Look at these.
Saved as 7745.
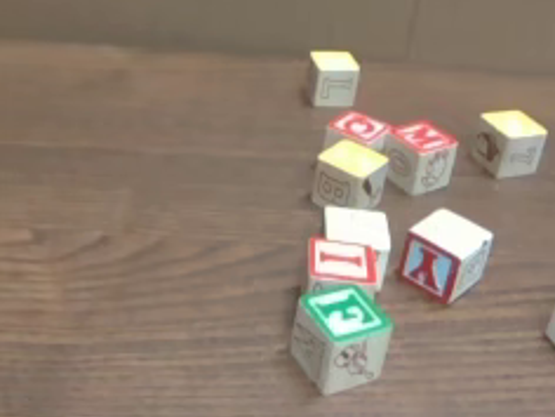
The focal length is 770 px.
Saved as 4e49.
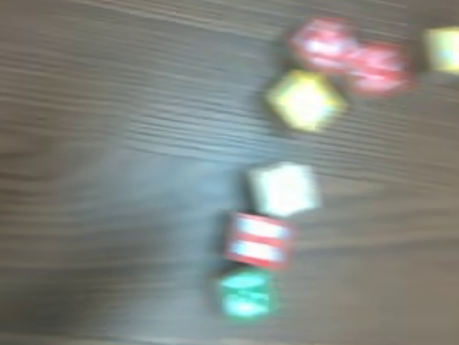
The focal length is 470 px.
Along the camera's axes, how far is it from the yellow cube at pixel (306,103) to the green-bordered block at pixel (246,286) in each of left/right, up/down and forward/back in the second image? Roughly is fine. left by 40 millimeters; down by 117 millimeters; back by 9 millimeters
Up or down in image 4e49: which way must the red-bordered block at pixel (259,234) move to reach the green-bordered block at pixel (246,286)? down
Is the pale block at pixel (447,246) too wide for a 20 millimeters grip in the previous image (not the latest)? yes
